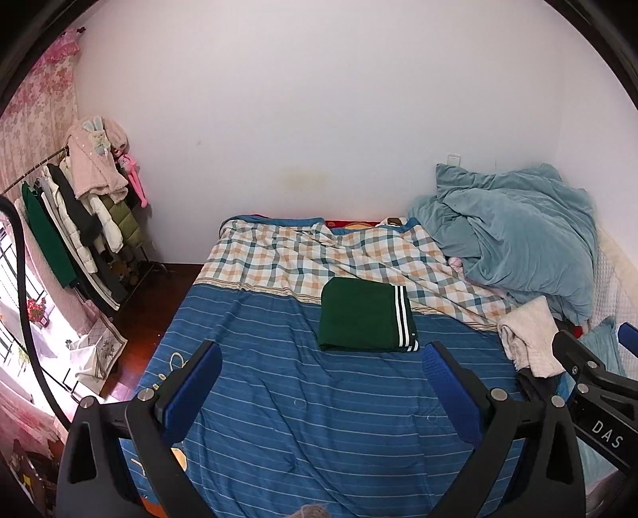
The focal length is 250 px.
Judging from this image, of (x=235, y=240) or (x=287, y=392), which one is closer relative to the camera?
(x=287, y=392)

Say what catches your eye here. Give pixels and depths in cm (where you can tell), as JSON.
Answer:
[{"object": "blue striped cover", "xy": [319, 418], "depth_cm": 58.2}, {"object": "dark green garment", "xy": [365, 315], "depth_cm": 78.9}, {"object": "clothes rack", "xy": [76, 223]}]

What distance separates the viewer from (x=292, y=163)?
3.845ft

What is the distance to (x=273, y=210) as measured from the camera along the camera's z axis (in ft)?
4.484

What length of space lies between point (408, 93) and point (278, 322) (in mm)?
1142

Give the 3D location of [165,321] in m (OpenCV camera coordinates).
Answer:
(-1.034, 0.343, 1.375)

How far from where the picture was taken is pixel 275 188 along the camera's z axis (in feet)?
4.187

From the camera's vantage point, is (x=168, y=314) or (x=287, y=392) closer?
(x=287, y=392)

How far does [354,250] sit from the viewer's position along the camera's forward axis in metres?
1.100

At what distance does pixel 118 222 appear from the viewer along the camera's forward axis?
42.14 inches

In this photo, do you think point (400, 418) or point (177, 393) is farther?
point (400, 418)

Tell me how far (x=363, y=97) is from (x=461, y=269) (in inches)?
34.89

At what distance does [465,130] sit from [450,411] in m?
1.306

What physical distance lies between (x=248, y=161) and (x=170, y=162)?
1.783 ft

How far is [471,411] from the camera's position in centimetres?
6.3

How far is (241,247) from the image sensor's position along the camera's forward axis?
1157 millimetres

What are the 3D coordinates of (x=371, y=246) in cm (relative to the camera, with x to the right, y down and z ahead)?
(22.8, -10.6, 108.9)

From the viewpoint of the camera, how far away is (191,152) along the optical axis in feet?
3.794
